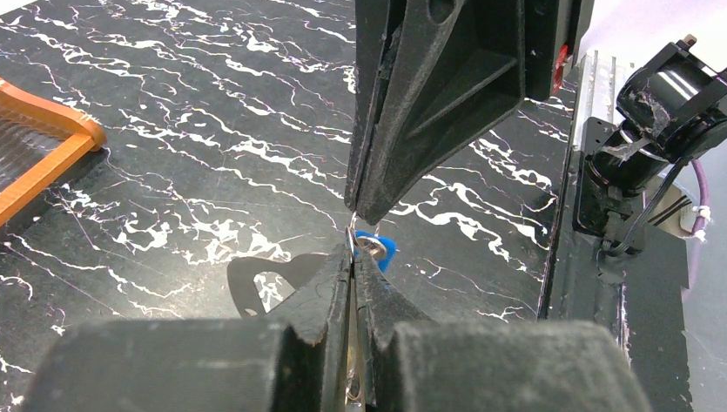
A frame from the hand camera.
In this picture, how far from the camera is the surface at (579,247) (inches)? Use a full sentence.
The surface at (579,247) sits 14.8 inches from the camera.
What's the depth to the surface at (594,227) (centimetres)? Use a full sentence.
The camera sees the surface at (594,227) at a depth of 38.6 centimetres.
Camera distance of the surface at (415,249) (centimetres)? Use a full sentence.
The surface at (415,249) appears at a camera distance of 34.4 centimetres.
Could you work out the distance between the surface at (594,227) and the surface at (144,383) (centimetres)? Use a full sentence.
The segment joining the surface at (594,227) and the surface at (144,383) has a length of 43.8 centimetres.
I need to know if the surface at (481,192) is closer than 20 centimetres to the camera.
No
